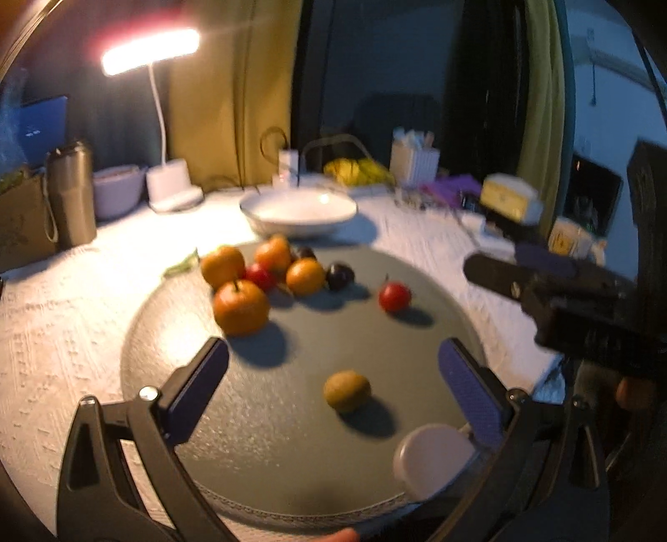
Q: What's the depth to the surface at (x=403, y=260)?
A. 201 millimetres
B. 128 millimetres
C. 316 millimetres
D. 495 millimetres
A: C
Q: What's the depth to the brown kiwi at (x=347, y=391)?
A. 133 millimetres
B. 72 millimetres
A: A
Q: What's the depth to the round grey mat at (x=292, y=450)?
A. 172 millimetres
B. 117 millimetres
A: B
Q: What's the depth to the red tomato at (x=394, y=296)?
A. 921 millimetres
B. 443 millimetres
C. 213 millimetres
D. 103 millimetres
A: C
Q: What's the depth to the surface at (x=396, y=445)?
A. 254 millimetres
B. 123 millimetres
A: B
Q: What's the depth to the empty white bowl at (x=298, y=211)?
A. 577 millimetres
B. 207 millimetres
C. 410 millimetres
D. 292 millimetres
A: C
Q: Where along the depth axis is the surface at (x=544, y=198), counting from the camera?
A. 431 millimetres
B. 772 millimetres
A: B
